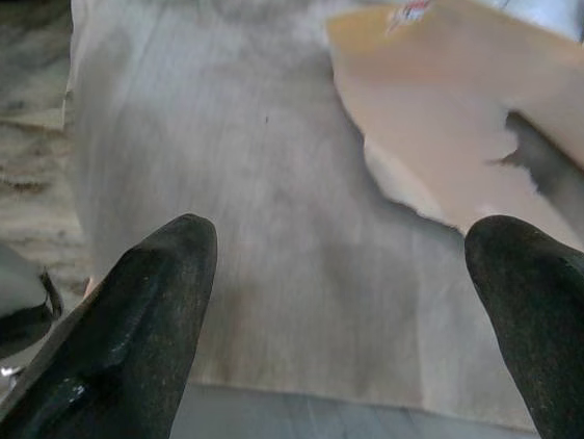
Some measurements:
* **point (369, 135) camera depth:** 0.140 meters
* **point (444, 354) to point (369, 135) straight line:** 0.071 meters
* **camera proximity point (35, 59) vs point (297, 380):** point (297, 380)
* **Distance (point (178, 26), point (297, 380)):** 0.130 meters
